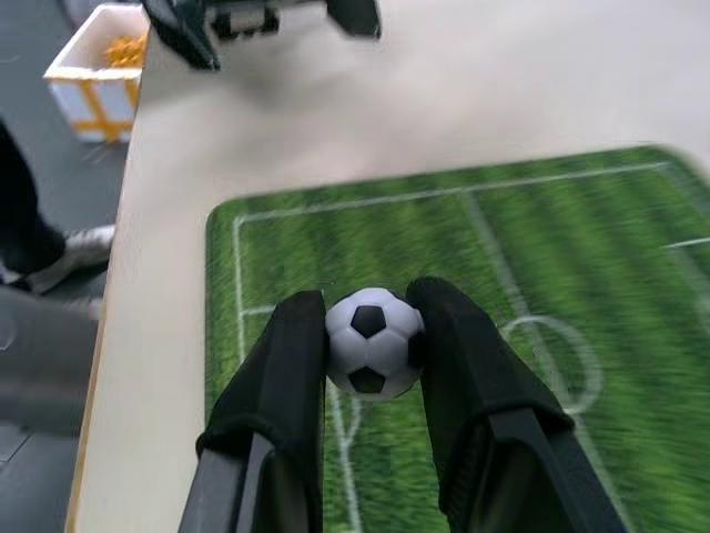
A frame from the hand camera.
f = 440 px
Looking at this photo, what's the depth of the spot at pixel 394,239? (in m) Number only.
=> 0.171
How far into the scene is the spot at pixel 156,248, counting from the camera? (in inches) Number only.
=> 6.9
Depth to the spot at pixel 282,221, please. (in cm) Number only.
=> 17.9
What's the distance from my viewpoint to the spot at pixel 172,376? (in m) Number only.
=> 0.145
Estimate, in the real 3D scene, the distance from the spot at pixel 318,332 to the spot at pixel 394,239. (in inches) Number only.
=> 3.9
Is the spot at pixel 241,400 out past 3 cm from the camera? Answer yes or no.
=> Yes
